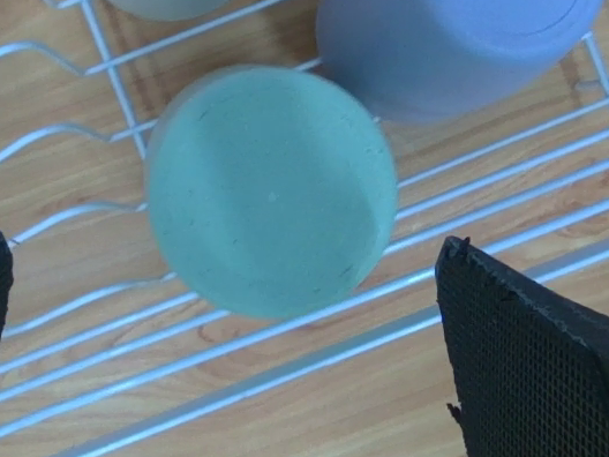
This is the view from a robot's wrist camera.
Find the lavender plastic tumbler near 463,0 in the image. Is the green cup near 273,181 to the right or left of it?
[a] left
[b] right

[a]

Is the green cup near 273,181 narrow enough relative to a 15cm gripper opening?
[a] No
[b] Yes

[b]

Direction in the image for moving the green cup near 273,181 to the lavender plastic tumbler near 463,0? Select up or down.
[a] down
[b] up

[b]

